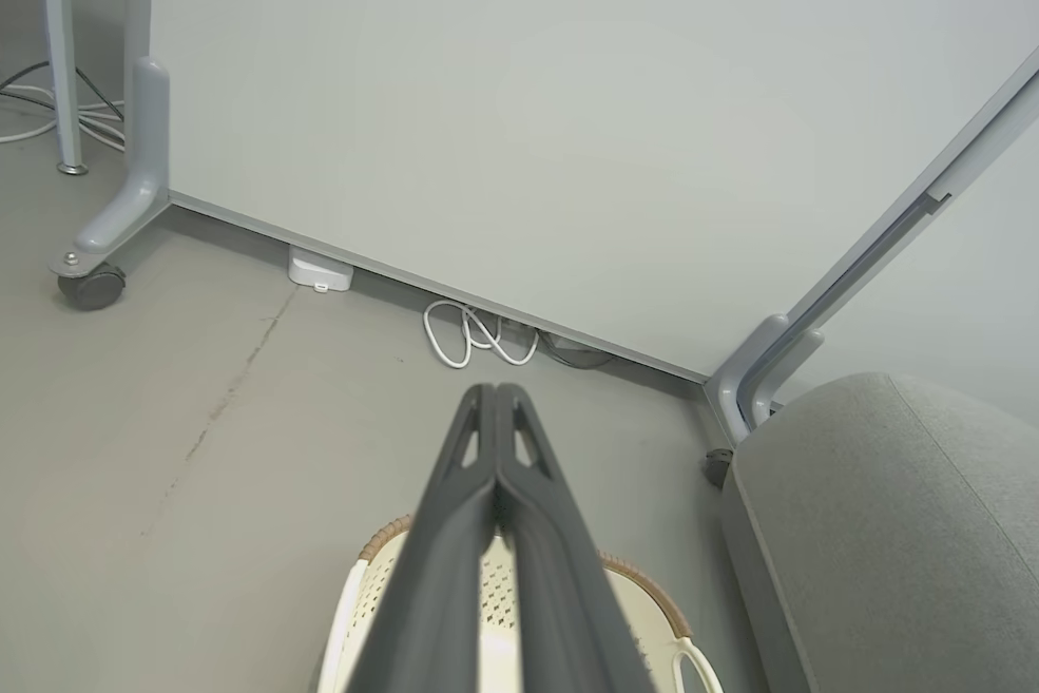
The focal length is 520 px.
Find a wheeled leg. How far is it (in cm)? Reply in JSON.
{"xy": [91, 282], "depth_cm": 57.9}
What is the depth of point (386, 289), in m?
0.857
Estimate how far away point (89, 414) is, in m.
0.517
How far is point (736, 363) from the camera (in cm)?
90.7
